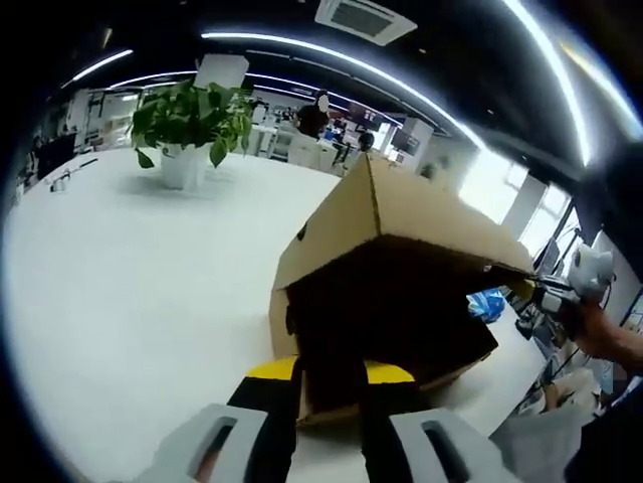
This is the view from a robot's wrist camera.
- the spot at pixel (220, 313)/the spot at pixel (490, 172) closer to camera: The spot at pixel (220, 313).
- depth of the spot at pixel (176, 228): 31.5 cm.
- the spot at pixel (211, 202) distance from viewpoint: 43.0 cm.
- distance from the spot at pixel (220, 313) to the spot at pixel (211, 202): 31.9 cm.
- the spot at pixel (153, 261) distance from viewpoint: 24.1 cm.
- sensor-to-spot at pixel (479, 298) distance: 43.1 cm.
